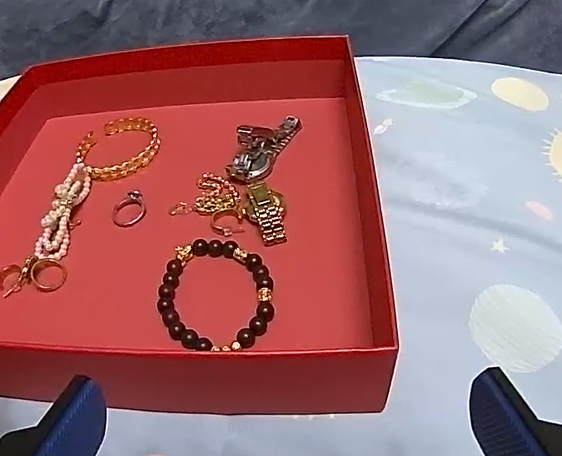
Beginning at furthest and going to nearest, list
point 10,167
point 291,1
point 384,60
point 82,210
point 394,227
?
1. point 291,1
2. point 384,60
3. point 10,167
4. point 82,210
5. point 394,227

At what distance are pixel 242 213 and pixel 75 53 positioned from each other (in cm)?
72.8

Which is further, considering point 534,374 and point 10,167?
point 10,167

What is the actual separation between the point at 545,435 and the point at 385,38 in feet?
2.55

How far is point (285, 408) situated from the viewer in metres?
0.19

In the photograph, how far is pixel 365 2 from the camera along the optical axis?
74.5cm

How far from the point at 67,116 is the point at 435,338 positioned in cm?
31.2

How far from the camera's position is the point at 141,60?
34.2 cm

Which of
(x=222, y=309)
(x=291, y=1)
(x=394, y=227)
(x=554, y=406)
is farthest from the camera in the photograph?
(x=291, y=1)

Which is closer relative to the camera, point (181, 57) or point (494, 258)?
point (494, 258)

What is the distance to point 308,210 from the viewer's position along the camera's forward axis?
0.28 m

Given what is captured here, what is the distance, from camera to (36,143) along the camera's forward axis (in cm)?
35.1

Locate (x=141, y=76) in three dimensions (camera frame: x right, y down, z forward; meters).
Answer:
(-0.100, -0.109, 0.351)

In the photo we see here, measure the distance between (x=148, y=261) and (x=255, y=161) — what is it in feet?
0.29

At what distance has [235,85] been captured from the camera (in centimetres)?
35.4

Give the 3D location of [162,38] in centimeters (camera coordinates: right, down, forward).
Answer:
(-20.0, -32.0, 81.1)

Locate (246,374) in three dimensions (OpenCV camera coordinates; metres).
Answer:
(-0.012, 0.051, 0.173)

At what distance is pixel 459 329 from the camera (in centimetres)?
22.0

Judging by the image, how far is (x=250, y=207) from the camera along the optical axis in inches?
10.92

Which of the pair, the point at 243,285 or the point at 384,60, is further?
the point at 384,60

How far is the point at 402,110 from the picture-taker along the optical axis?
34.3 centimetres

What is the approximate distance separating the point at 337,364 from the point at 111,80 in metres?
0.28
